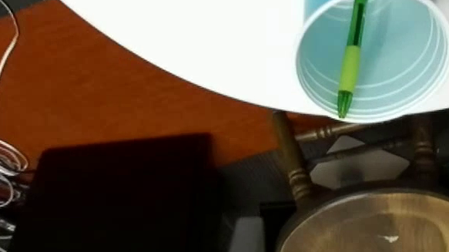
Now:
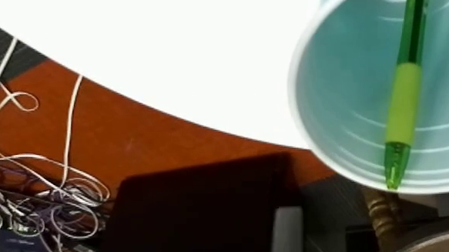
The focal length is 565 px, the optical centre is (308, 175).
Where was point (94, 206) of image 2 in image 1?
[11, 175]
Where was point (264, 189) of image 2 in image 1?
[188, 166]
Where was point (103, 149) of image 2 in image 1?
[26, 120]
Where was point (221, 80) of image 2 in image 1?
[213, 51]
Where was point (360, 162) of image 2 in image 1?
[322, 102]
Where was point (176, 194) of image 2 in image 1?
[100, 166]
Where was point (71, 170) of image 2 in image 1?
out of view
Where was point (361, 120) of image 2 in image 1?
[323, 78]
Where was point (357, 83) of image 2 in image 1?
[321, 56]
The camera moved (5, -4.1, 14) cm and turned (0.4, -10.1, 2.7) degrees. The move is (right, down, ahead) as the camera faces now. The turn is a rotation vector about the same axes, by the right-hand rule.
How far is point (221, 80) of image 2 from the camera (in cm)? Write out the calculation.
In image 1: (213, 51)
Lens distortion: small
With the camera's turn undone = (213, 51) rotated by (-0.4, 10.1, -2.7) degrees = (308, 59)
Parallax in x = 308 - 221 = 87 px
Pixels from centre = 308 - 308 = 0 px
Depth = (focal length * move right - pixels from centre * move ahead) / parallax = (565 * 5 - 0 * 14) / 87 = (2825 - 0) / 87 = 2825 / 87 = 32.5 cm
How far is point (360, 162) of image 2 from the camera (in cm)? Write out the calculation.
In image 1: (322, 102)
Lens distortion: small
With the camera's turn undone = (322, 102) rotated by (-0.4, 10.1, -2.7) degrees = (420, 102)
Parallax in x = 420 - 360 = 60 px
Pixels from centre = 420 - 308 = 112 px
Depth = (focal length * move right - pixels from centre * move ahead) / parallax = (565 * 5 - 112 * 14) / 60 = (2825 - 1568) / 60 = 1257 / 60 = 20.9 cm
